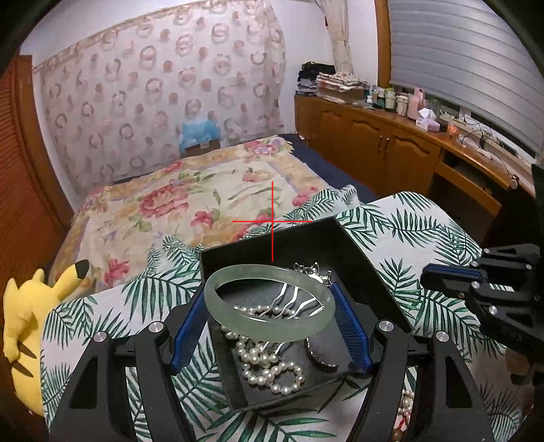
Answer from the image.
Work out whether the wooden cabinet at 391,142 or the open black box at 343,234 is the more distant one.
wooden cabinet

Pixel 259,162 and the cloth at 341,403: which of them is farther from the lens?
pixel 259,162

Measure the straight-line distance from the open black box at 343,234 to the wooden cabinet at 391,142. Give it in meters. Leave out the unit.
1.239

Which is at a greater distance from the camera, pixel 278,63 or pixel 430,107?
pixel 278,63

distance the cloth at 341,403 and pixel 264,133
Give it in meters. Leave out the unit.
2.072

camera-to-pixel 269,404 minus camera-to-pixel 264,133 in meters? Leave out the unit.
-1.788

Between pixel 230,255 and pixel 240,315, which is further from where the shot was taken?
pixel 230,255

